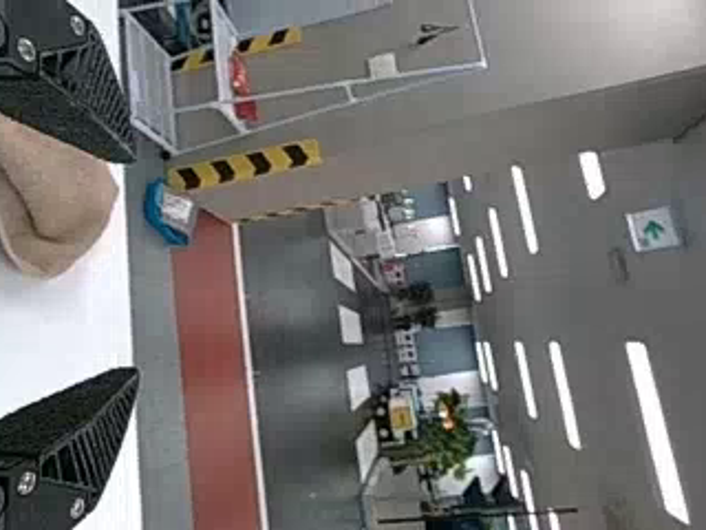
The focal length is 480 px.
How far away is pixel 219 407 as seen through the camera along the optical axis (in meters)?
2.58

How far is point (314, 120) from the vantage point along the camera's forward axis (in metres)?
2.30

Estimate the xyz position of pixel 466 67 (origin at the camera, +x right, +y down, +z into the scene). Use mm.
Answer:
(465, -817, 2006)

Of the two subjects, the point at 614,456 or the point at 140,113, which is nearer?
the point at 140,113

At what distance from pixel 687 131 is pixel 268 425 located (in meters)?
3.07

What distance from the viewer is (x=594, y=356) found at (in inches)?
187.79

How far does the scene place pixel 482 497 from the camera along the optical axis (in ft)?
20.25

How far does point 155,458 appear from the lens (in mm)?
1900

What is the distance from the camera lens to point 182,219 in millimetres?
2224

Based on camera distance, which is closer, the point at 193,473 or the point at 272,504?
the point at 193,473

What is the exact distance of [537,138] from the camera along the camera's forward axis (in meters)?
2.52

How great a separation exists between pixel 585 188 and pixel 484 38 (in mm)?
2542

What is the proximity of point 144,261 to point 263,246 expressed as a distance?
5.896 ft

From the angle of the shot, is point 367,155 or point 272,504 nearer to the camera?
point 367,155

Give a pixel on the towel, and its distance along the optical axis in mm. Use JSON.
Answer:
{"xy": [45, 204], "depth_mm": 379}

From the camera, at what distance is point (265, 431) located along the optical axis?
320.9cm

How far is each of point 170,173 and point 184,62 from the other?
614 mm

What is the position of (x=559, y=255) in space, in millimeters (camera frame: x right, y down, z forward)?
(2255, -110, 5416)
